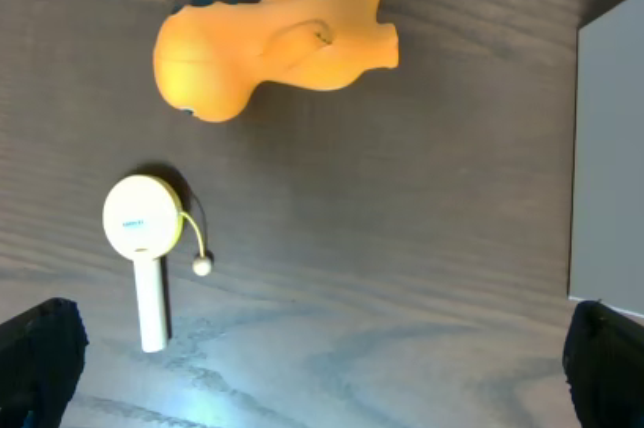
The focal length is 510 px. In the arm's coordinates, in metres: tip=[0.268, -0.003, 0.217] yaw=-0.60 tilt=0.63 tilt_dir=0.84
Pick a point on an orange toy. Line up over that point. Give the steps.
Orange toy: pixel (304, 41)
Where the gripper would land: (277, 262)
Offset right in the image ≈ 0.009 m
Offset up in the image ≈ 0.115 m
Image right, in the arm's axes = (cos(yaw), sin(yaw)) = (cos(-0.60), sin(-0.60)) = (0.825, -0.565)
Image up, in the arm's axes = (-sin(yaw), cos(yaw)) = (0.565, 0.825)
Move = offset right × image right + offset up × image up = 0.009 × (0.825, -0.565) + 0.115 × (0.565, 0.825) = (0.072, 0.090) m
Goal = tip + move = (0.268, -0.003) + (0.072, 0.090) = (0.340, 0.087) m
Length of the move = √(0.072² + 0.090²) = 0.115 m
Lined up before moving (within 0.02 m)? 0.115 ≥ 0.02, so no
